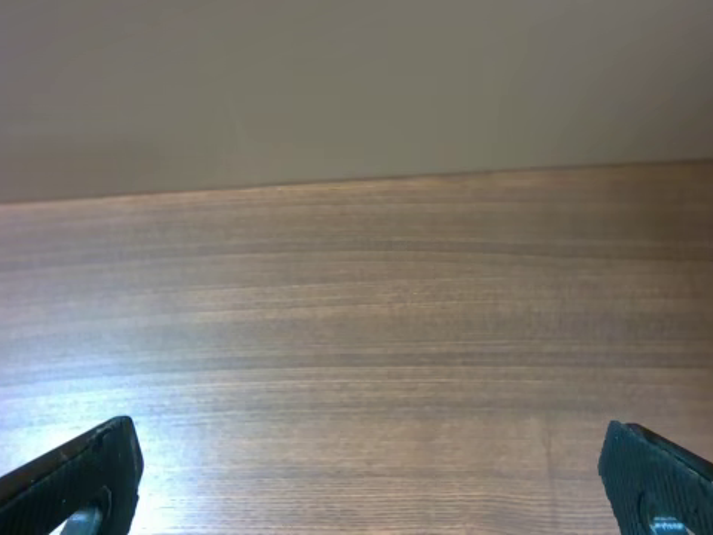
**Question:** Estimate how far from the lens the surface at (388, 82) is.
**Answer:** 18.2 in

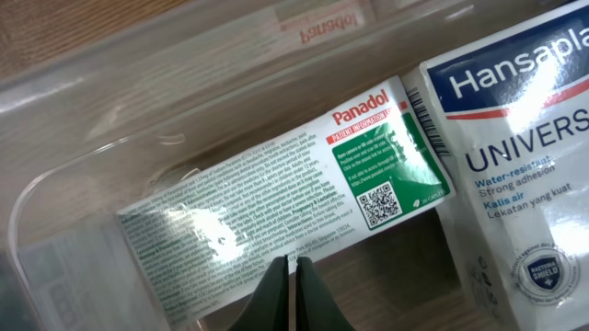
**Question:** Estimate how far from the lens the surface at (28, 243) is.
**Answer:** 5.4 in

